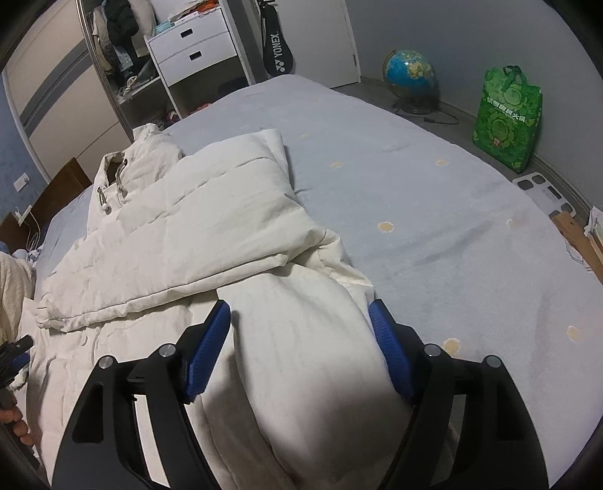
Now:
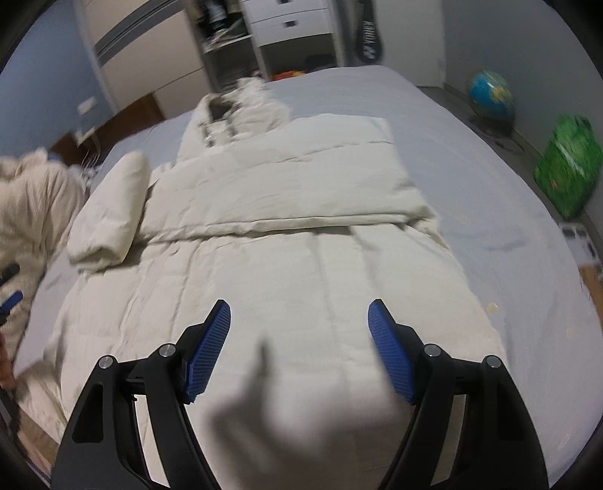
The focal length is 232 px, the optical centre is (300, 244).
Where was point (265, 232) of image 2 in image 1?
[141, 312]
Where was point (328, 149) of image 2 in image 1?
[194, 189]
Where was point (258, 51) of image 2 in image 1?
[170, 91]
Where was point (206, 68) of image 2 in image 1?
[123, 119]
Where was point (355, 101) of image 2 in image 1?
[253, 119]
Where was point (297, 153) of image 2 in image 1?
[166, 205]
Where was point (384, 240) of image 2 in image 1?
[250, 304]
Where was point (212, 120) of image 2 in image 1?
[108, 183]
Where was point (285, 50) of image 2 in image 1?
[198, 84]
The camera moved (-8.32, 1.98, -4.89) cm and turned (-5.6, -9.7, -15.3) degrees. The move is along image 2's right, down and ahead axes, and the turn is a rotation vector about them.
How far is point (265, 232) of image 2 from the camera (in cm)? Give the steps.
In image 1: (141, 312)
Lens distortion: too large to triangulate
Estimated depth ≈ 23.8 cm
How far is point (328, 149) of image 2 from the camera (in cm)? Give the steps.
In image 1: (194, 189)
Lens distortion: too large to triangulate
Estimated depth ≈ 26.4 cm
